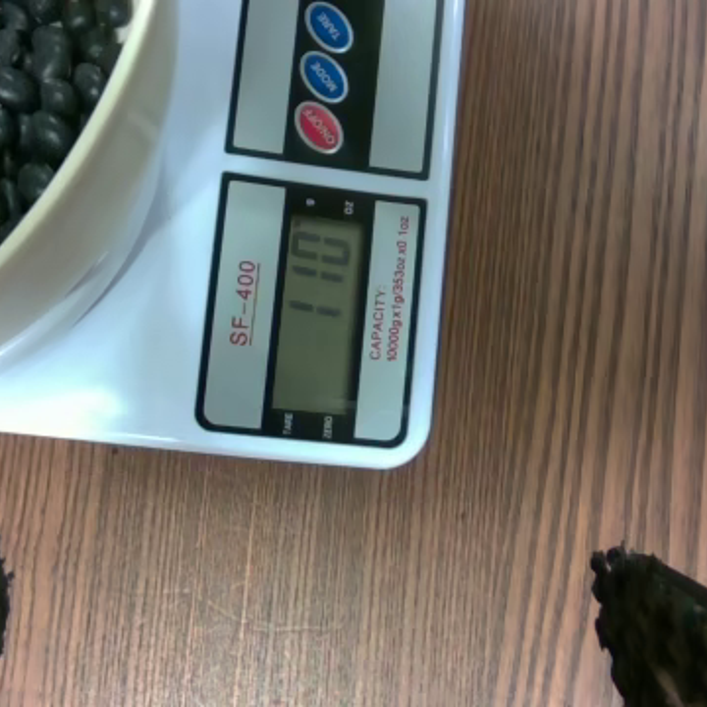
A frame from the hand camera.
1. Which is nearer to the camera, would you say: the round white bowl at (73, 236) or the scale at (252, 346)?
the round white bowl
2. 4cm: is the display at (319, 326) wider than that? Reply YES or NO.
NO
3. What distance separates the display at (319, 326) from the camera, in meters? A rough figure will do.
0.17m
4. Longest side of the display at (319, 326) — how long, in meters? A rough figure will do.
0.05m
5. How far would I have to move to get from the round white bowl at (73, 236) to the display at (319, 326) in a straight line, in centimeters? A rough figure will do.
8cm
